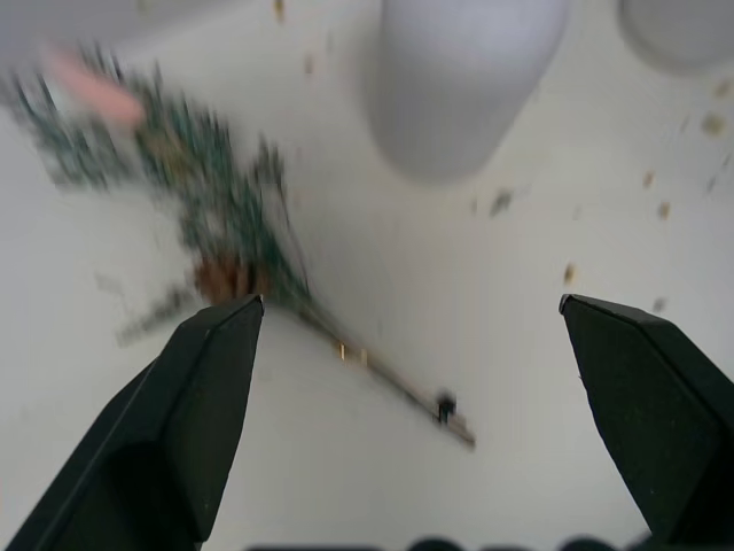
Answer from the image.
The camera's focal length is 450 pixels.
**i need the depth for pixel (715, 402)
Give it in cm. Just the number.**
6.1

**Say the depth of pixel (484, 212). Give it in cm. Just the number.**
25.9

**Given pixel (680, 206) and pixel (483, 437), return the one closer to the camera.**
pixel (483, 437)

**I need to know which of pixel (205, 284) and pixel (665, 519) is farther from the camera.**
pixel (205, 284)

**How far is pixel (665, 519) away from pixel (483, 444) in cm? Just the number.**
16.9

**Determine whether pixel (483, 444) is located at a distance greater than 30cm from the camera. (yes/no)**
no

